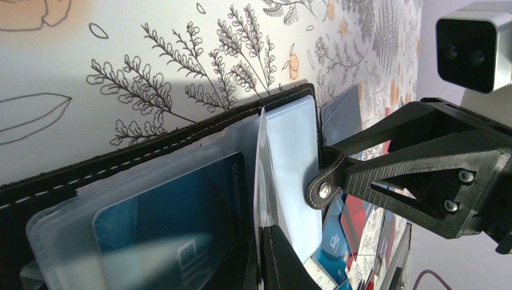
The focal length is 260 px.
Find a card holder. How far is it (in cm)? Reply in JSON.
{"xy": [119, 174], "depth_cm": 6.9}
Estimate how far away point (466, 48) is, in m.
0.15
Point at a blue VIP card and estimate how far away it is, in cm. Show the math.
Pixel: (333, 253)
Endpoints: (329, 275), (340, 194)
Apparent size = sqrt((340 - 329)**2 + (275 - 194)**2) = 82 px
True size ~ 6.8 cm
Depth = focal length * true size / apparent size = 260 * 6.8 / 82 = 21.6 cm
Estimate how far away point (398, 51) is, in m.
0.40
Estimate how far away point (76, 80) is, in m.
0.06
